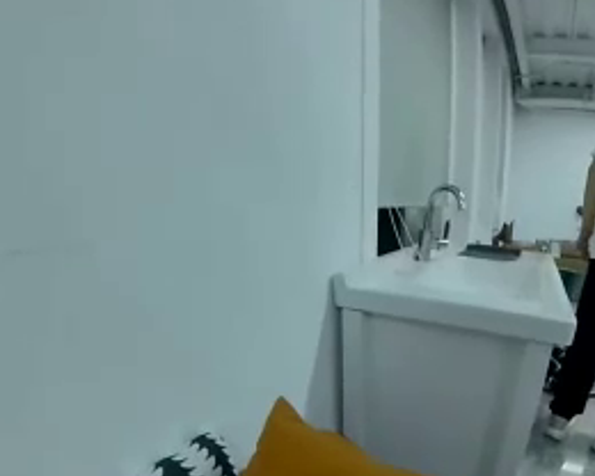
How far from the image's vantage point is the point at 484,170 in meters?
2.824

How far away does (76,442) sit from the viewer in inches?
12.97

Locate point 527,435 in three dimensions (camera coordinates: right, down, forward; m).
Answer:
(0.480, 0.392, 0.536)

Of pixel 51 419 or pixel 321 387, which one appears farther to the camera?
pixel 321 387

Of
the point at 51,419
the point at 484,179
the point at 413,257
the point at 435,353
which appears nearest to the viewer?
the point at 51,419

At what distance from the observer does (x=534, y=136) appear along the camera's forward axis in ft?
13.799

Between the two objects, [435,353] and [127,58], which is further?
[435,353]

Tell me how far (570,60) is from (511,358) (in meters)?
4.338

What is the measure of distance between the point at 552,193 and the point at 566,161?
0.476 m

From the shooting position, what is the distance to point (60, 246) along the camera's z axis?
0.350m

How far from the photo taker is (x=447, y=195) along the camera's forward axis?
43.29 inches

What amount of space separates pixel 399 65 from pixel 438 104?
0.658 metres

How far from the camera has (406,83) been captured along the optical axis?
4.979ft

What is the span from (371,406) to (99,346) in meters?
0.643

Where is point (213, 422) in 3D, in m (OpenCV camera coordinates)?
(-0.143, 0.284, 0.497)

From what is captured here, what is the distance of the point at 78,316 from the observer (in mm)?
358

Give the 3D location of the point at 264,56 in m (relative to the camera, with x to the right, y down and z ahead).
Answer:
(-0.060, -0.306, 0.590)

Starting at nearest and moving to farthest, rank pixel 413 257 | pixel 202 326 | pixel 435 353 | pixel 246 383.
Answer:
pixel 202 326
pixel 246 383
pixel 435 353
pixel 413 257

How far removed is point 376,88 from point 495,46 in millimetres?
3098

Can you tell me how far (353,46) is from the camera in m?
0.822

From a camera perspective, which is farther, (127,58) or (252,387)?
(252,387)

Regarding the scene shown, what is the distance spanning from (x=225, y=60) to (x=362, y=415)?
0.801 meters

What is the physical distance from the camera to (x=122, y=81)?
1.328ft
